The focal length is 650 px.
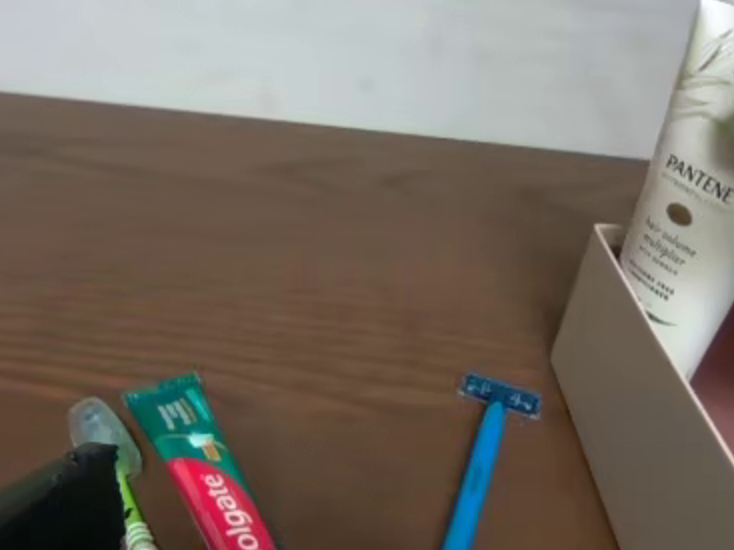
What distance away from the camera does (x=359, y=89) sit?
0.581 metres

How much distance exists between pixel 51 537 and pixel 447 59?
0.541m

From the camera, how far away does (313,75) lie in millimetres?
574

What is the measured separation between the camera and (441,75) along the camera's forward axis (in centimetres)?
57.3

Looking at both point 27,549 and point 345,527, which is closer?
point 27,549

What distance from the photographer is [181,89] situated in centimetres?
58.3

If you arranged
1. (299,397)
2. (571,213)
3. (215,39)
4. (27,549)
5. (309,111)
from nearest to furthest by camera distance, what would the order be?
(27,549) < (299,397) < (571,213) < (215,39) < (309,111)

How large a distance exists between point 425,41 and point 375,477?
39.6 cm

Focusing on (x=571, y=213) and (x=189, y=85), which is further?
(x=189, y=85)

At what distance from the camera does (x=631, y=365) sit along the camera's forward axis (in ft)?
0.854

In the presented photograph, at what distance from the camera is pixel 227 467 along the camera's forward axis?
0.270 metres

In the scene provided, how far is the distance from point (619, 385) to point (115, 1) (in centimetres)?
49.4

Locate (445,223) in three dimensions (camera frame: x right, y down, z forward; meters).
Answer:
(0.059, -0.039, 0.478)

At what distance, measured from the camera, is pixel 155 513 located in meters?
0.268

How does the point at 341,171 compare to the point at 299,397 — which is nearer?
the point at 299,397

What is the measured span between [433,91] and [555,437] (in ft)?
1.189

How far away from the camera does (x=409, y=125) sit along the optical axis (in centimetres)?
60.3

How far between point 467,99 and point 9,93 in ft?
1.322

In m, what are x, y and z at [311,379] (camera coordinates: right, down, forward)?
(-0.028, 0.053, 0.338)

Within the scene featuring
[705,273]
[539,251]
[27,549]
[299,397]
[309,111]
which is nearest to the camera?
[27,549]

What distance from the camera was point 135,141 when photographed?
0.533 metres

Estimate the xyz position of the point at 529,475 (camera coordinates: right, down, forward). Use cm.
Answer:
(7.5, 9.2, 29.9)

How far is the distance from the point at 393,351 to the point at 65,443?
0.531ft
